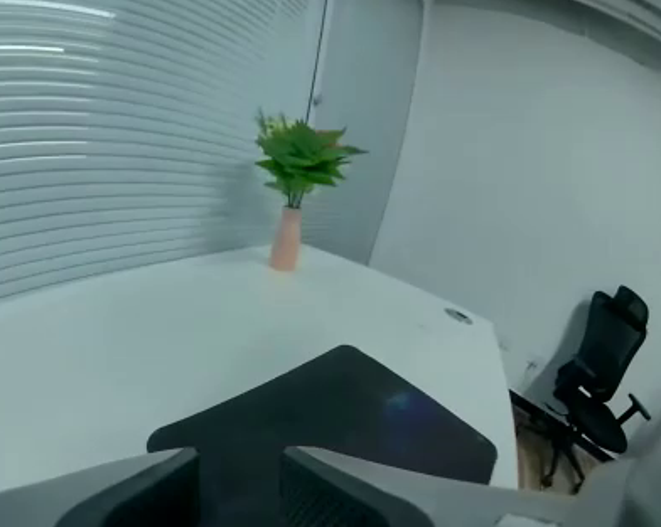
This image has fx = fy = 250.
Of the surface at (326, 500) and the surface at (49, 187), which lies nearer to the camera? The surface at (326, 500) is closer to the camera.
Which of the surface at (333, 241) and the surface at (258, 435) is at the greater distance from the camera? The surface at (333, 241) lies farther out.
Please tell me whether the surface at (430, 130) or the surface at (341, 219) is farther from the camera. It's the surface at (430, 130).
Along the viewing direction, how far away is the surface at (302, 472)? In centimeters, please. It's about 7.3 centimeters away.
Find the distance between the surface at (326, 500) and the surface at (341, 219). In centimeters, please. Best guess: 116.4 centimeters.
